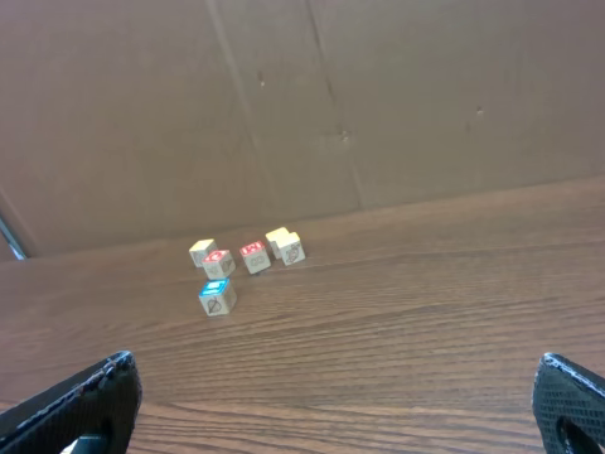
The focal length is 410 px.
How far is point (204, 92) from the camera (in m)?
0.631
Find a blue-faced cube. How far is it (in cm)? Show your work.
Position in the image: (218, 295)
Endpoints: (199, 299), (236, 295)
Size in pixels = sqrt((236 - 199)^2 + (299 - 295)^2) = 37 px
Physical size ≈ 4.2 cm
Distance from the camera = focal length * physical size / size in pixels = 410 * 4.2 / 37 = 46.5 cm
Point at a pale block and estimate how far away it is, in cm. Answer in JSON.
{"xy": [252, 251], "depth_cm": 54.7}
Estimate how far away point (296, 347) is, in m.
0.397
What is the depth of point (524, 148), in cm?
55.4
